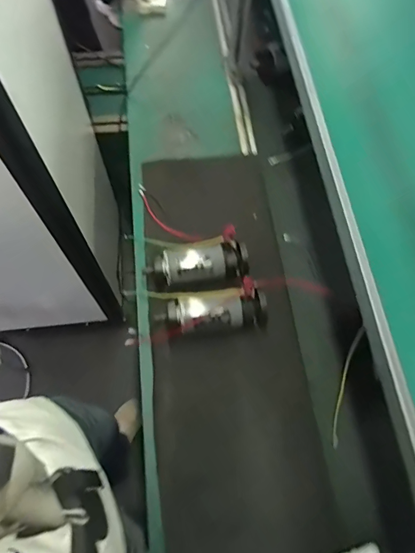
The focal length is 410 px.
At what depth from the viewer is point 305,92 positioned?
27.11 inches

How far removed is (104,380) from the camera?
5.257ft

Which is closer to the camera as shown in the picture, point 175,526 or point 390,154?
point 175,526

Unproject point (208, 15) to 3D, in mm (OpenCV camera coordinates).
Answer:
(2, -724, 1113)

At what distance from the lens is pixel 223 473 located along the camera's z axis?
32.11 inches

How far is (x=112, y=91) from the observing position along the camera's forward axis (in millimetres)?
1492

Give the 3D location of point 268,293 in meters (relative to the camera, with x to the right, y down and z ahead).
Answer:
(0.137, 0.037, 0.924)

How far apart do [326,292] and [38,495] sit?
2.166 ft

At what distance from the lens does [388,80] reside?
2.826ft

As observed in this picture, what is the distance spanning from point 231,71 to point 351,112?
43.5 cm

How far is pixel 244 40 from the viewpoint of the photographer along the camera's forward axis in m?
1.146

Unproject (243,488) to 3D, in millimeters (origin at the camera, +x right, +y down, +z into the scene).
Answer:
(67, 396, 783)

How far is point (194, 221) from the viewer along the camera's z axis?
41.94 inches

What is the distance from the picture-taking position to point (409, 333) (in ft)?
4.329

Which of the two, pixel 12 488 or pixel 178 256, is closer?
pixel 12 488

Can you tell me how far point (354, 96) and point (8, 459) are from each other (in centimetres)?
92.0

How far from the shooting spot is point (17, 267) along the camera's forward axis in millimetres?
1097

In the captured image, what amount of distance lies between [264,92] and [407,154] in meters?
0.443

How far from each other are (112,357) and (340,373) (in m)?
1.022

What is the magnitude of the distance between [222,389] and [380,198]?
56.7 cm

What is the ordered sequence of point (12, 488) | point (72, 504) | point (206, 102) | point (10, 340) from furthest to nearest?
point (10, 340) → point (206, 102) → point (72, 504) → point (12, 488)

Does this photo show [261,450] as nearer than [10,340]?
Yes

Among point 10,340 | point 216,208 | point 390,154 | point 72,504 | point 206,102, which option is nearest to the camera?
point 72,504
